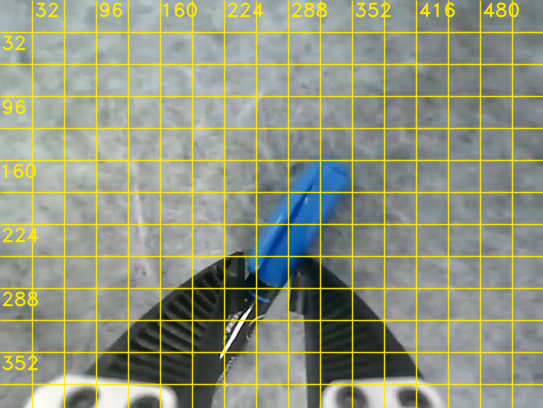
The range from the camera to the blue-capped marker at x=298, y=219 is 114mm.
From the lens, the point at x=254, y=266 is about 118mm away.
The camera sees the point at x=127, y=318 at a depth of 133mm.
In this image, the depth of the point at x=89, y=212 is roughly 128mm.
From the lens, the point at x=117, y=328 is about 135mm away.
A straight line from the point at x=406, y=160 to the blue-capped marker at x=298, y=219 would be 36mm long.
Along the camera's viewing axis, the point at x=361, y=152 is 111mm out.
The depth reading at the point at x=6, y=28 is 122mm.
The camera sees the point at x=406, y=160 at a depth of 110mm.
